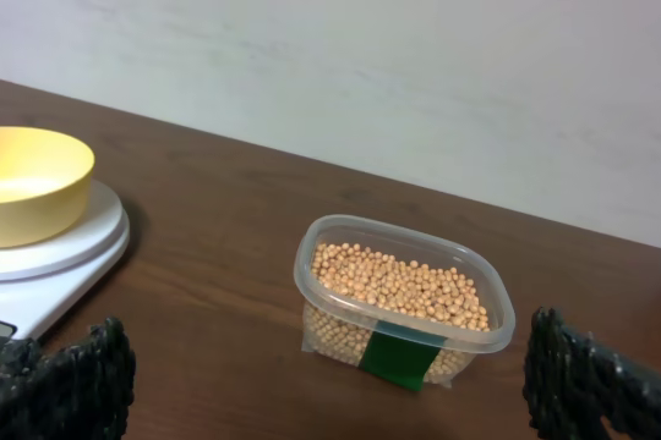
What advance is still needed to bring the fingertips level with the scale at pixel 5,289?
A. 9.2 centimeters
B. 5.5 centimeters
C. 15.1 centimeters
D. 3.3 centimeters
C
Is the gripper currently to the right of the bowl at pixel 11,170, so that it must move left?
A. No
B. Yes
B
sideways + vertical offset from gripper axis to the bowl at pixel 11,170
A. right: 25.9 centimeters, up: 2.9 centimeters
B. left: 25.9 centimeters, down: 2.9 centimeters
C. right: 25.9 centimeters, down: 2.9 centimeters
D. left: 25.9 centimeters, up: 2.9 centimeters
B
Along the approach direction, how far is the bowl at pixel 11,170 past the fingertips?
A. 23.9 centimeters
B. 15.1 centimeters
A
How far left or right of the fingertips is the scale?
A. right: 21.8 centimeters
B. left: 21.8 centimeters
B
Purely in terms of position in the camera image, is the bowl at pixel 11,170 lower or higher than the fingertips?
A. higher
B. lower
A
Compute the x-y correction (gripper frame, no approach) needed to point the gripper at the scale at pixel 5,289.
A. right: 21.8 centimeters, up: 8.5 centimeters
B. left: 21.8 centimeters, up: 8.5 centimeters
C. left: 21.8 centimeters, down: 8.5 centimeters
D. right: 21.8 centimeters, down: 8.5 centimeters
C
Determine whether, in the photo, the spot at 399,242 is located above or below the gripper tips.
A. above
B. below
A
